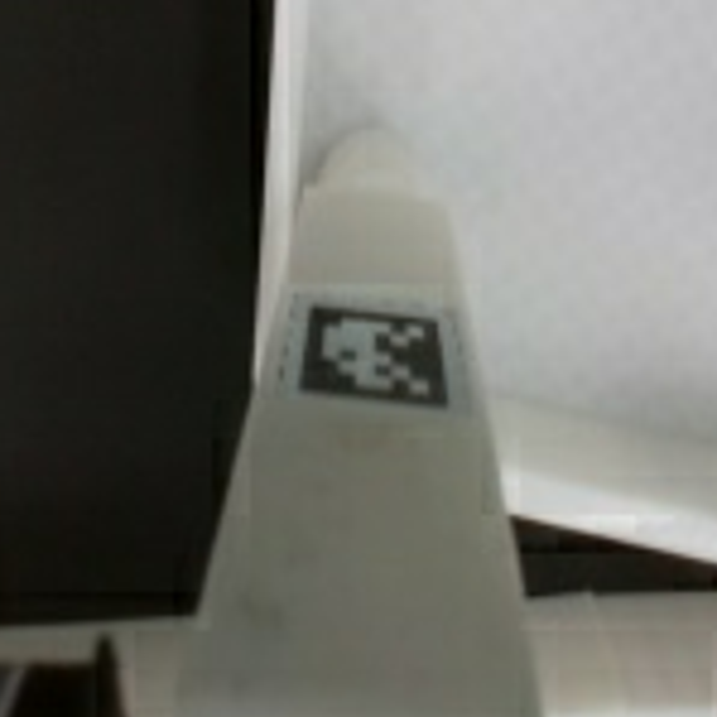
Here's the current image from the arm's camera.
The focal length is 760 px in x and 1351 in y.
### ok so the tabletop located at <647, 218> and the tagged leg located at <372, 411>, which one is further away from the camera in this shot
the tabletop

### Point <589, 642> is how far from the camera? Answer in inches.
8.2 in

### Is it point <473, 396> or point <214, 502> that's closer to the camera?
point <473, 396>

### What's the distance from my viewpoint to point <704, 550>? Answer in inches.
7.6 in

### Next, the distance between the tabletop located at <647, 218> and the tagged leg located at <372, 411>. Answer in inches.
4.8 in

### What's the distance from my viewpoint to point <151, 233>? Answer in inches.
7.6 in

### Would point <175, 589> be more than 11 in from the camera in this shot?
no

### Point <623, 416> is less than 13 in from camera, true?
yes

